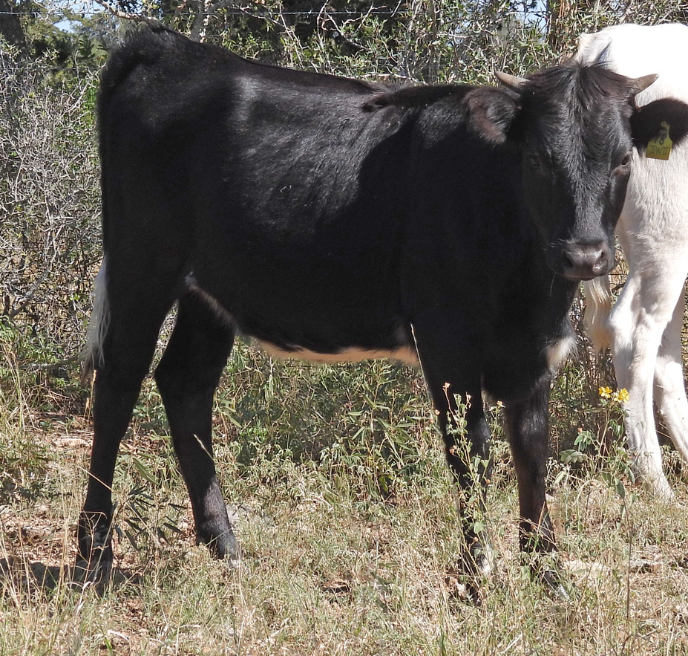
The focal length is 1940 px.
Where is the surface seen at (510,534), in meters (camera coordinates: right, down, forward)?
(0.75, 0.93, 8.74)

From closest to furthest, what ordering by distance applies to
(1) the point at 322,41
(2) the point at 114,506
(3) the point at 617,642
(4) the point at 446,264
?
(3) the point at 617,642 → (4) the point at 446,264 → (2) the point at 114,506 → (1) the point at 322,41

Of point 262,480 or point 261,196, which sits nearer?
point 261,196

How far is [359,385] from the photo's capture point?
10.4 m

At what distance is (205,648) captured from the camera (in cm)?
601

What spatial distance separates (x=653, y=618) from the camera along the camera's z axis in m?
6.37

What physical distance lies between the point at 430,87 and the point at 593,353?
149 inches

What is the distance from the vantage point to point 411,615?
6261 mm

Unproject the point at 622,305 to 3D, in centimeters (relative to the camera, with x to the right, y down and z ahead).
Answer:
(141, -11, 981)

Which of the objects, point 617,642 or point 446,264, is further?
point 446,264

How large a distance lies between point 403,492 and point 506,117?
273cm

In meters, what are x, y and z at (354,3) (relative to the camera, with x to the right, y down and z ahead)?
(0.12, -3.73, 22.28)

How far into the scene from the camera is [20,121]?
39.8 feet

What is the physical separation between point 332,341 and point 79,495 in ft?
5.51

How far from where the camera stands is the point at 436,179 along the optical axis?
717 cm

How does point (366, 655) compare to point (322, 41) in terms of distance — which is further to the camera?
point (322, 41)

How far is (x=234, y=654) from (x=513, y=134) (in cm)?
220

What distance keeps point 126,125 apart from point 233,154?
636 millimetres

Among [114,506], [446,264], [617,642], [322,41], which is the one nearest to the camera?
[617,642]

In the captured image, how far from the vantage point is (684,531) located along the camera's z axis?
8.00m

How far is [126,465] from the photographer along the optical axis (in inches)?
393

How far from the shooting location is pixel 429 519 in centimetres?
839

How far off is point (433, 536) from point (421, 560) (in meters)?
0.47
